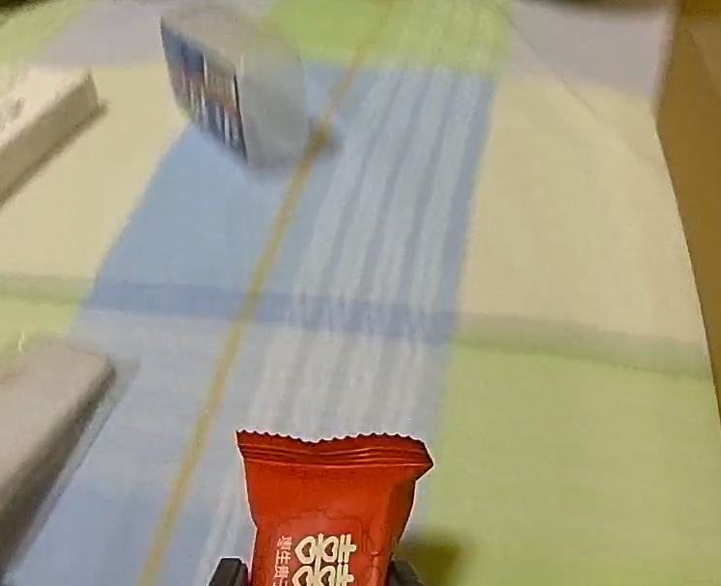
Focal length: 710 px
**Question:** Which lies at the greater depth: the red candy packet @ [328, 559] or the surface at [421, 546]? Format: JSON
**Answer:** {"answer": "surface at [421, 546]"}

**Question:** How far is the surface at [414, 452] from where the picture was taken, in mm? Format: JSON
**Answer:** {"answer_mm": 144}

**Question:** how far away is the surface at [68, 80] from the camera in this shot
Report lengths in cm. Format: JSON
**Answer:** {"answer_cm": 34.5}

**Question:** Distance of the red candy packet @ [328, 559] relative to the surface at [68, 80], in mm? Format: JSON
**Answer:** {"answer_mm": 306}

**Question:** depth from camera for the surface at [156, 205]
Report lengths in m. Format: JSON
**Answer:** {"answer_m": 0.307}

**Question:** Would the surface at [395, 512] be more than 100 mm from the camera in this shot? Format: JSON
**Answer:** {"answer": true}

